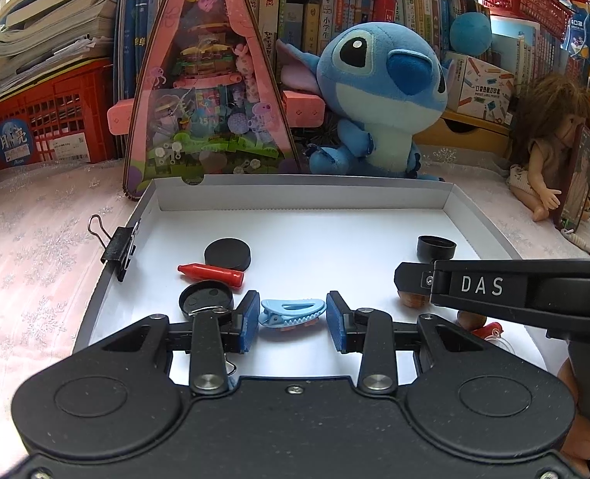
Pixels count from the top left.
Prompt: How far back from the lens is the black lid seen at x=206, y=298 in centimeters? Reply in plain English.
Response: I'd say 17.1 cm.

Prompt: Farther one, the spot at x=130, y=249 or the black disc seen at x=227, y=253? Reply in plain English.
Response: The black disc seen at x=227, y=253, by depth.

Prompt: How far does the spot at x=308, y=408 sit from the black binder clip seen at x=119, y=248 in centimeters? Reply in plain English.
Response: I get 15.8 cm.

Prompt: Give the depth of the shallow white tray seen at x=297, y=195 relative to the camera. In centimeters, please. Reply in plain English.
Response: It's 25.9 cm away.

